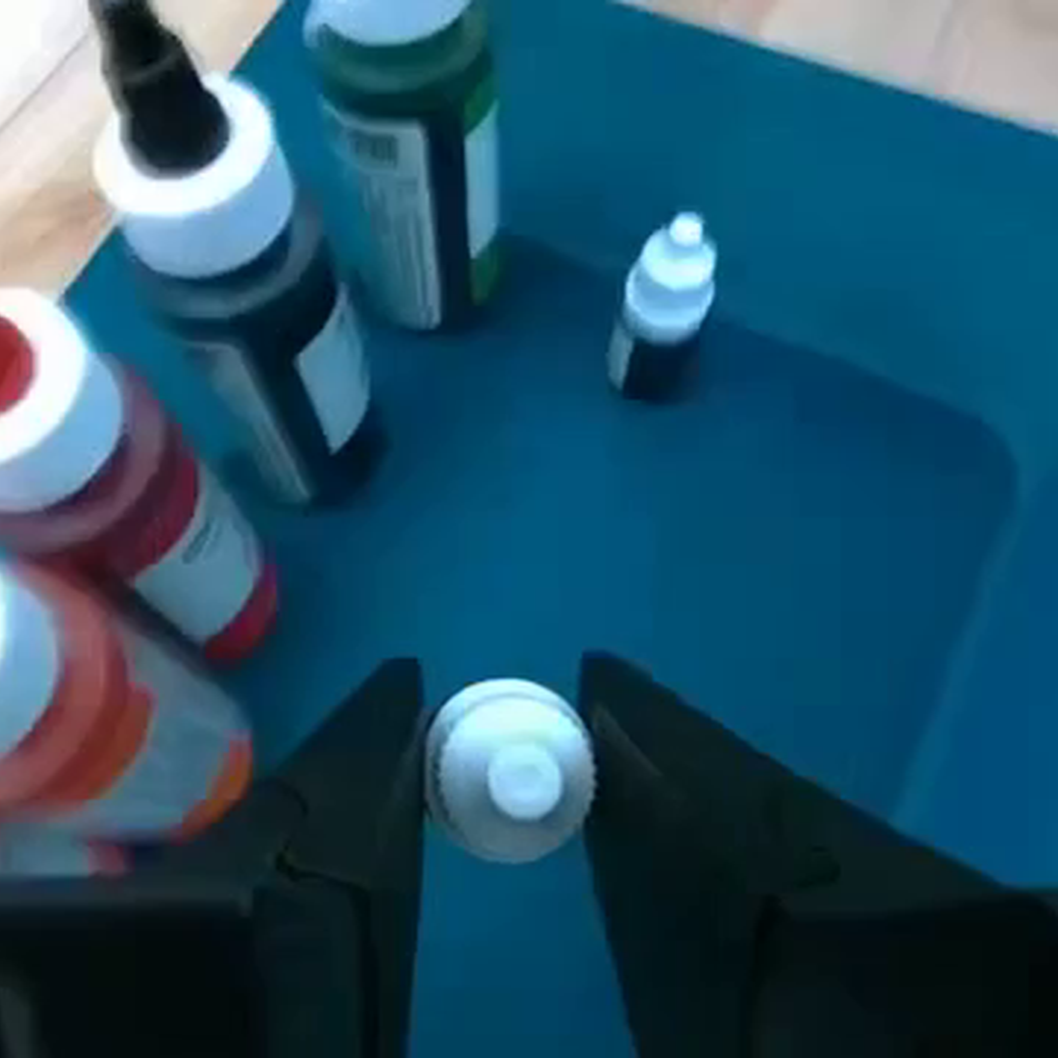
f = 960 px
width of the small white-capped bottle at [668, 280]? around 1.7 centimetres
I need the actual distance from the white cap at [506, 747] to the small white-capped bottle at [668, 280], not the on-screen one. around 12.4 centimetres
